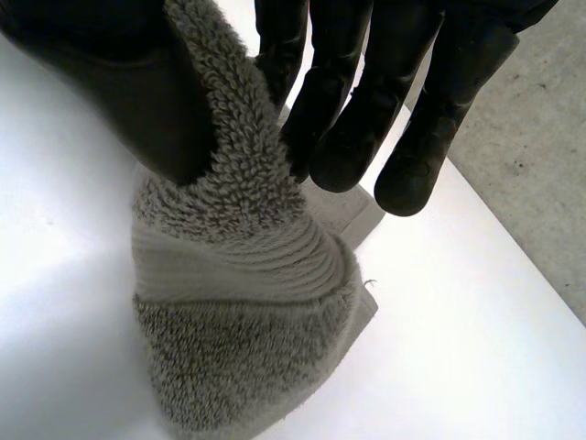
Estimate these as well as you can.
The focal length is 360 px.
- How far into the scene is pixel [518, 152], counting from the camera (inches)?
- 22.0 in
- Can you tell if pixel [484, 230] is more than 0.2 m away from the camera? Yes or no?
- Yes
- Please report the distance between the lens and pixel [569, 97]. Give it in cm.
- 50.7 cm
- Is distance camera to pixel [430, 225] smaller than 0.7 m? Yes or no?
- Yes
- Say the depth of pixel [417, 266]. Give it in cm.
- 42.2 cm
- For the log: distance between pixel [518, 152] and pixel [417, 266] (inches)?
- 11.6 in
